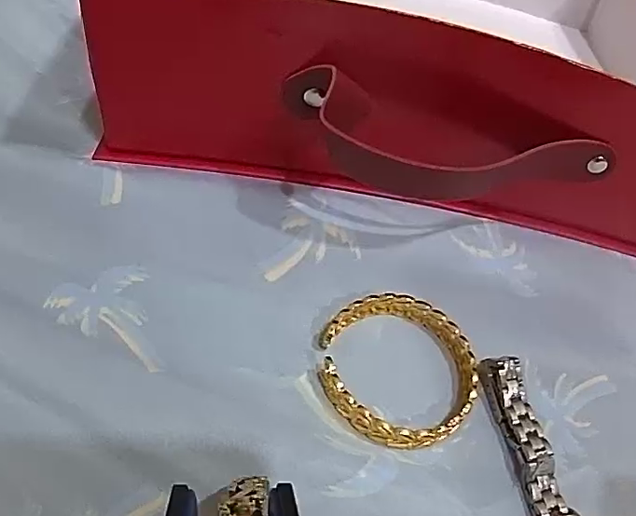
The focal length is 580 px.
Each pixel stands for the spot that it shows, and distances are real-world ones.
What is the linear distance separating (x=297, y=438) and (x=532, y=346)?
0.349 feet

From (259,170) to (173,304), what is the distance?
0.285 ft

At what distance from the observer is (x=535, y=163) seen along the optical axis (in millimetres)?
229

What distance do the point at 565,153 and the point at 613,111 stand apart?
2.9 cm

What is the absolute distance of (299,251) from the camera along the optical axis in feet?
0.759

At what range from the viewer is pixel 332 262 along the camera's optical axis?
0.231 meters

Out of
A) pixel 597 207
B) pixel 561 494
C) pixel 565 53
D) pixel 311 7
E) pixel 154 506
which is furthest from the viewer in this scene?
pixel 565 53

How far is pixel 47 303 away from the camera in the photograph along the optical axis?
19.2cm

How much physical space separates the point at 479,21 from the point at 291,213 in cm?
26.3

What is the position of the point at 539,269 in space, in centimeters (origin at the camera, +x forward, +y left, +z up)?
(25.3, -10.3, -0.2)

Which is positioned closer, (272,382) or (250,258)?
(272,382)

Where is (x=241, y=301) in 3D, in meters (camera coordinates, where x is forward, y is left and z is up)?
(0.208, 0.028, -0.016)

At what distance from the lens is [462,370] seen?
203mm

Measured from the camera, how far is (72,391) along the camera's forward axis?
0.169m

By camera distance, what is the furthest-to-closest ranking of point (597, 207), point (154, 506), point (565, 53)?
point (565, 53)
point (597, 207)
point (154, 506)

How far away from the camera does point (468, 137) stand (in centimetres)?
23.9

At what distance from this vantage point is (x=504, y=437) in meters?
0.186

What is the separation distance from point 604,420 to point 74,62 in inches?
12.93

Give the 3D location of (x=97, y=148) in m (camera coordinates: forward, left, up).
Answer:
(0.260, 0.104, 0.056)

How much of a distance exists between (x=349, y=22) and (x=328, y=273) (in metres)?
0.098

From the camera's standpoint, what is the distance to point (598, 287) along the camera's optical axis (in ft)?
0.832

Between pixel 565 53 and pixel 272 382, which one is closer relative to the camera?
pixel 272 382

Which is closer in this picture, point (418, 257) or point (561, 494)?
point (561, 494)
